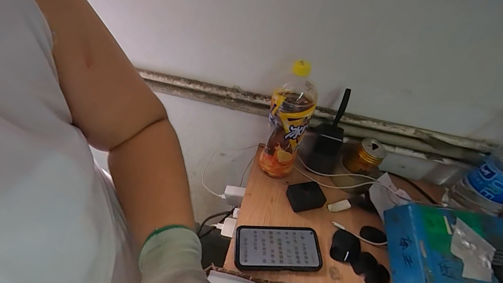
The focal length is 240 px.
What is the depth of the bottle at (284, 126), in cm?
52.9
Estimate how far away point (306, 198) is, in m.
0.532
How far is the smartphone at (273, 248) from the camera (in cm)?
46.9
